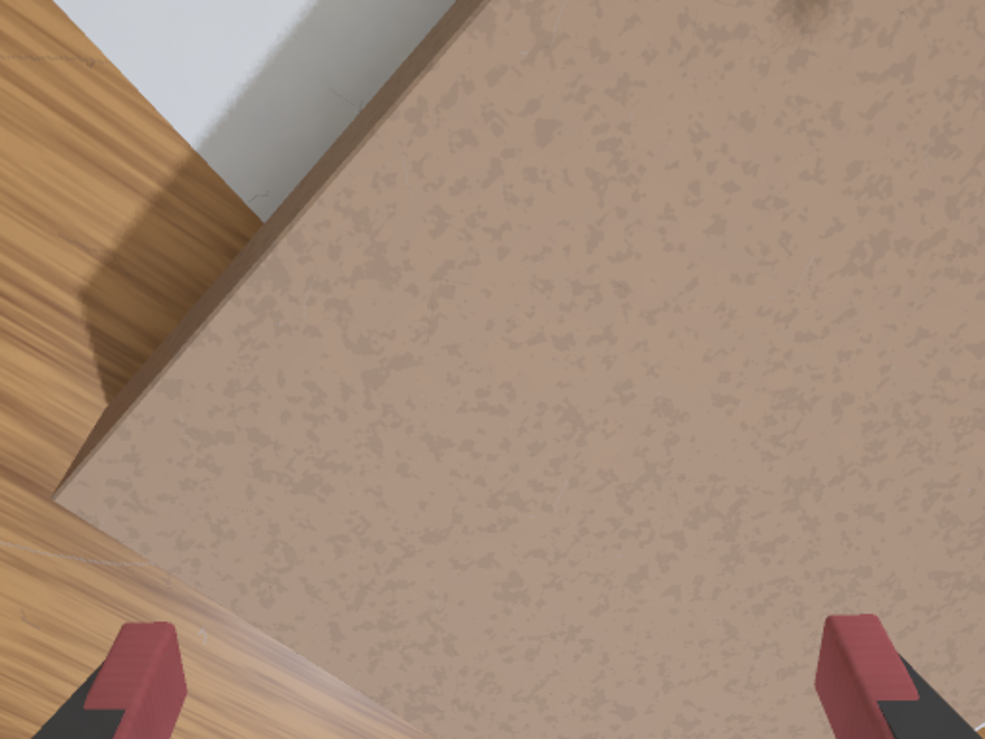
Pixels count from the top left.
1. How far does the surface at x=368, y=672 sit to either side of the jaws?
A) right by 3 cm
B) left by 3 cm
B
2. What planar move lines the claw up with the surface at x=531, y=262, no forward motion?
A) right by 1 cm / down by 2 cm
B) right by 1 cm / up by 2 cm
B
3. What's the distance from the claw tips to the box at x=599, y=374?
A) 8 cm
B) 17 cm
A
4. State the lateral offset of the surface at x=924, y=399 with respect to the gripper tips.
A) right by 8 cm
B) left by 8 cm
A
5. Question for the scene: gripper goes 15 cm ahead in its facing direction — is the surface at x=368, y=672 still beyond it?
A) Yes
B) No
B
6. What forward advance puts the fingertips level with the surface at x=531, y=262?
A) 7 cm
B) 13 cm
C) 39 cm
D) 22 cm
A
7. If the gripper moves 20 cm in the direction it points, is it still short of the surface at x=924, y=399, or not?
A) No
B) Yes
A
